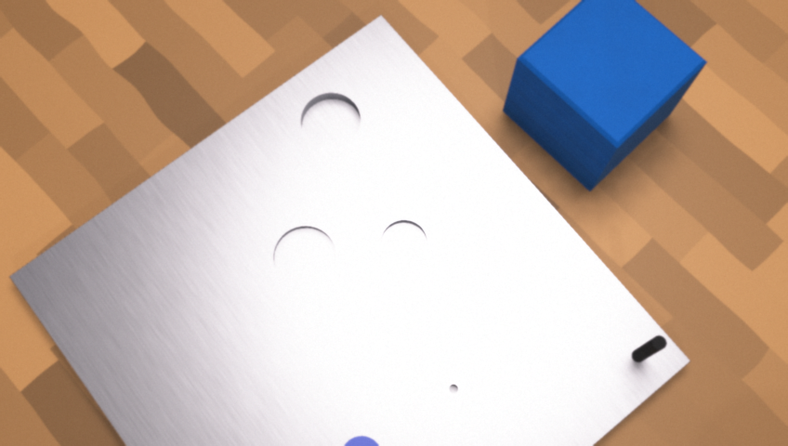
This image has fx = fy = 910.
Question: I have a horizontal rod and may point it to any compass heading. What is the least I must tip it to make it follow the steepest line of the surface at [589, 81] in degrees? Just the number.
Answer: 0

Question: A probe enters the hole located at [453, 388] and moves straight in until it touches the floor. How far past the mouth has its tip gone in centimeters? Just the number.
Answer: 0.6

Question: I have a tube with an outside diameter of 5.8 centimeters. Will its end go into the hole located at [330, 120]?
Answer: No

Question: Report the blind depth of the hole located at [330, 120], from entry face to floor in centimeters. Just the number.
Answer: 0.7

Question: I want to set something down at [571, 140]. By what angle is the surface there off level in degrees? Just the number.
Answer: 90

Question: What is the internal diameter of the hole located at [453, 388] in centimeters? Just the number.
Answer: 0.4

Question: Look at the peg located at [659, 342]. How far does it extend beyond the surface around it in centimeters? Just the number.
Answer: 3.1

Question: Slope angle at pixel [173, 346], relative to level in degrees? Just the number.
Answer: 0

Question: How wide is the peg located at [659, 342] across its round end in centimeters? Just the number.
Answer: 0.6

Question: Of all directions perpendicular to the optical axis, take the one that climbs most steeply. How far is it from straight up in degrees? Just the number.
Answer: 73

